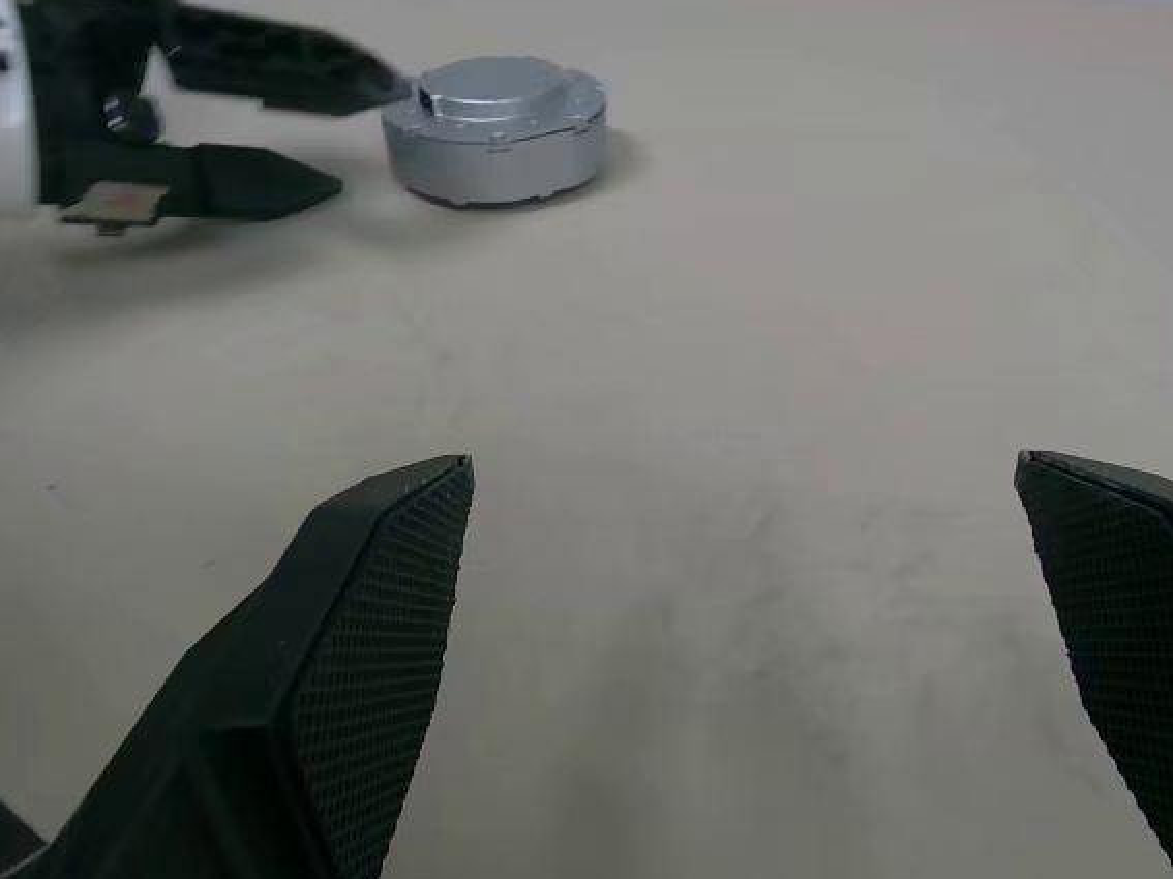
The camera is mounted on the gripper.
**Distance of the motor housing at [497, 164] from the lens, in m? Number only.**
0.313

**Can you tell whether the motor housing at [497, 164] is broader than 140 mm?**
No

